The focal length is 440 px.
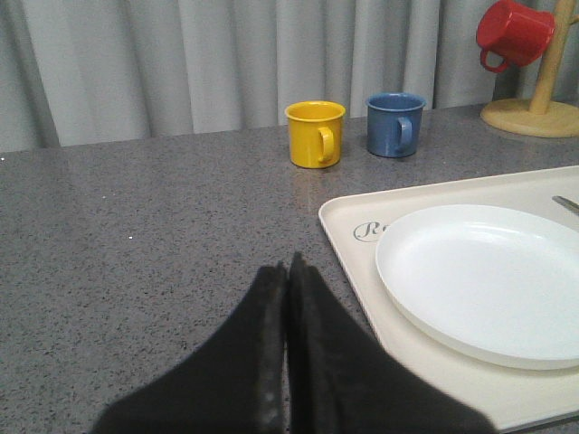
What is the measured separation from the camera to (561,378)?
0.922 ft

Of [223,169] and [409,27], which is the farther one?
[409,27]

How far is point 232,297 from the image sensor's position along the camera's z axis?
1.191ft

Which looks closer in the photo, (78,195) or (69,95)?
(78,195)

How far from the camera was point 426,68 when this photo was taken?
739 millimetres

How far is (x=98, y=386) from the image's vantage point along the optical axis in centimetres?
29.2

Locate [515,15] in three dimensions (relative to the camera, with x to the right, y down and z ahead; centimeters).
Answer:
(29.9, -24.1, 59.6)

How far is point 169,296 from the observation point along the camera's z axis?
36.7cm

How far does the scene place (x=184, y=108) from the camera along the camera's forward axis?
0.707 meters

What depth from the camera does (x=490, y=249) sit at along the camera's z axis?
0.404 meters

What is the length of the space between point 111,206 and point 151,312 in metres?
0.199

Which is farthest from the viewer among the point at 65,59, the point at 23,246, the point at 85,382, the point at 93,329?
the point at 65,59

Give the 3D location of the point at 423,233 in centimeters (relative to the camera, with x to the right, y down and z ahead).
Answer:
(12.7, 3.5, 42.3)

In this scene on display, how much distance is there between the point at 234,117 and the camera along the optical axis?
71.7 cm

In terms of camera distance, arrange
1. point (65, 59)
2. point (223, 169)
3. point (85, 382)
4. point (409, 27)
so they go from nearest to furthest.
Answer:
point (85, 382)
point (223, 169)
point (65, 59)
point (409, 27)

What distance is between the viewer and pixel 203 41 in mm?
654

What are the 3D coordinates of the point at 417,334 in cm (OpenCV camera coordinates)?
(9.1, 9.9, 31.9)

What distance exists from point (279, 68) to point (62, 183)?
0.357 meters

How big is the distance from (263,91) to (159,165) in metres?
0.218

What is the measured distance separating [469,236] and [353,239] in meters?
0.109

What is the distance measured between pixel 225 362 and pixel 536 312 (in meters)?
0.328

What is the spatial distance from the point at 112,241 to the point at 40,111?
351 mm

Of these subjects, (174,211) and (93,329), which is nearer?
(93,329)
